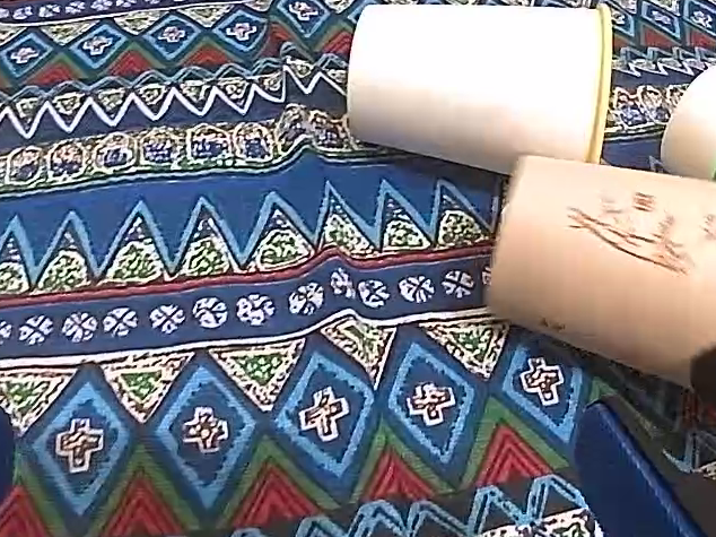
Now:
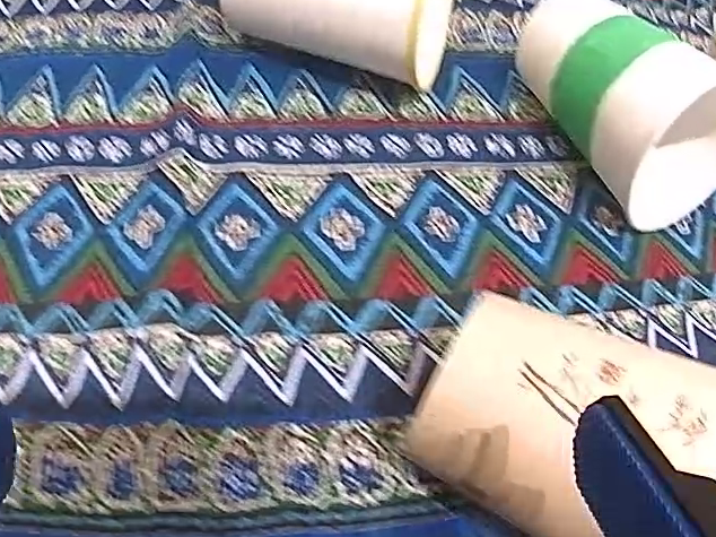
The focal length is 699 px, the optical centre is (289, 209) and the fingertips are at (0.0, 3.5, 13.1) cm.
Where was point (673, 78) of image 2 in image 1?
out of view
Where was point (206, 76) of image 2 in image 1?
[340, 202]
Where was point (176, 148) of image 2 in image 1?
[336, 304]
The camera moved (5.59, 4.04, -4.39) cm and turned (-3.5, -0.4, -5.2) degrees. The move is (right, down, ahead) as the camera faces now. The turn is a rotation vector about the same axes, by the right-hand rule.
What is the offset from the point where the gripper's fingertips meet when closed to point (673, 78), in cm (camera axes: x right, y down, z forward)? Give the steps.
Match in image 1: out of view, so can't triangulate
Depth by eye ≈ 21.8 cm
Right of the camera ≈ 13.6 cm
Down from the camera ≈ -4.6 cm
From the fingertips = (right, down, depth) - fingertips = (13.6, -4.6, 21.8) - (0.0, 3.5, 13.1) = (13.6, -8.1, 8.7) cm
Would closing now pinch that exact spot? no
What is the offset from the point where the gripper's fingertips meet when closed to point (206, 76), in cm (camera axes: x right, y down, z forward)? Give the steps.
Match in image 1: (340, 202)
Lens distortion: small
Without the rotation = (340, 202) rotated by (3.5, 0.4, 5.2) degrees = (347, 164)
Parallax in x = 347 - 206 = 141 px
Pixels from centre = 347 - 289 = 58 px
Depth = (focal length · move right - pixels from centre · move ahead) / parallax = (699 · 5.59 - 58 · (-4.39)) / 141 = (3907.41 - (-254.62)) / 141 = 4162.03 / 141 = 29.5 cm
Right of the camera = (x - centre x) · depth / focal length = (206 - 289) · 29.5 / 699 = -3.5 cm
Down from the camera = (y - centre y) · depth / focal length = (76 - 209) · 29.5 / 699 = -5.6 cm
From the fingertips = (right, down, depth) - fingertips = (-3.5, -5.6, 29.5) - (0.0, 3.5, 13.1) = (-3.5, -9.1, 16.4) cm
Would closing now pinch that exact spot? no
